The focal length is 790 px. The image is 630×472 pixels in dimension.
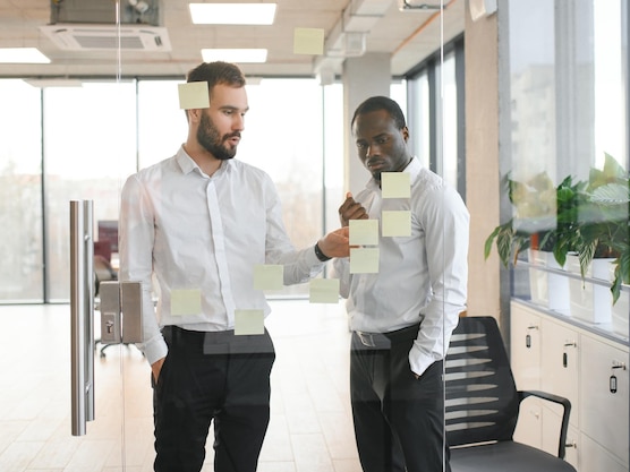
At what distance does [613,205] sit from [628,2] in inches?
33.7

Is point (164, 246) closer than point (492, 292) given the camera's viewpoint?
Yes

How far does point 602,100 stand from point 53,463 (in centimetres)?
245

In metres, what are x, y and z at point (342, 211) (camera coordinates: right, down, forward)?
(0.09, -0.08, 2.60)

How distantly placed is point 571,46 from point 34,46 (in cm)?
200

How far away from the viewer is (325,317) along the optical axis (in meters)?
2.60

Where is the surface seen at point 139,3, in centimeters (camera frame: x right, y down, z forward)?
(-57, -75, 255)

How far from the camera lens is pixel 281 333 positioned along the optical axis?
2597 mm

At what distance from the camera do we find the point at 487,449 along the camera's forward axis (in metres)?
2.85

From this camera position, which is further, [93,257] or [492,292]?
[492,292]

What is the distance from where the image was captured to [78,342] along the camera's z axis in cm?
241

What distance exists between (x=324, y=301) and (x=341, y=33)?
2.92ft

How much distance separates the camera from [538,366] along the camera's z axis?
2983 mm

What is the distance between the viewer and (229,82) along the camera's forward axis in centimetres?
252

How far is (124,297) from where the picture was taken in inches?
96.6

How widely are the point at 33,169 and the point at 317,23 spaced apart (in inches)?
41.7

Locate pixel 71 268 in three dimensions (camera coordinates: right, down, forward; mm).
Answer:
(-743, 100, 2395)

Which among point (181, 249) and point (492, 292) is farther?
point (492, 292)

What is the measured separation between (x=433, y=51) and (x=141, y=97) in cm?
99

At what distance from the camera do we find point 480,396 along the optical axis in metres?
2.87

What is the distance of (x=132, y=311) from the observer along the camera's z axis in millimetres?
2453
